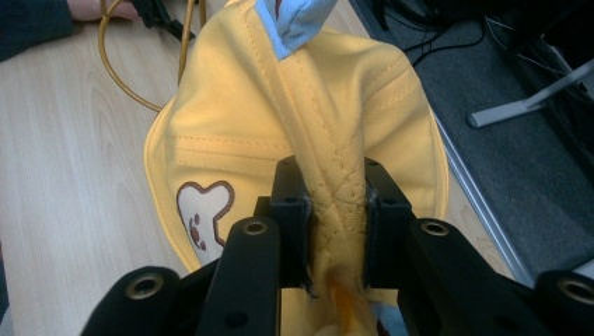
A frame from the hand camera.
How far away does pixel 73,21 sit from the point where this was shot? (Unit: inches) 17.6 inches
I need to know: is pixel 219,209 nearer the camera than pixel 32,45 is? yes
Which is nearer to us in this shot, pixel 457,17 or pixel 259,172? pixel 259,172
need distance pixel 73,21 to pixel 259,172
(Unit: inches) 19.8 inches
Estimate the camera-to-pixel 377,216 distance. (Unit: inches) 3.1 inches
